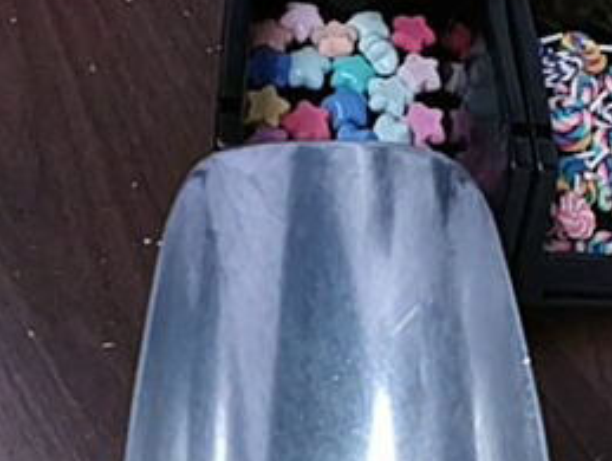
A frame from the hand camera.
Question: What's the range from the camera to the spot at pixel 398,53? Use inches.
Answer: 15.3in

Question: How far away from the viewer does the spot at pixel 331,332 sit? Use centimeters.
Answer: 12.7cm

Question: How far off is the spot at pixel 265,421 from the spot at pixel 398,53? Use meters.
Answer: 0.300m

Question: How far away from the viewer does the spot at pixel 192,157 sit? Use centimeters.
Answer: 36.9cm

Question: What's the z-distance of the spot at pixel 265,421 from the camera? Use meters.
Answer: 0.118m

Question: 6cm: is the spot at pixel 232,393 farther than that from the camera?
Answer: Yes

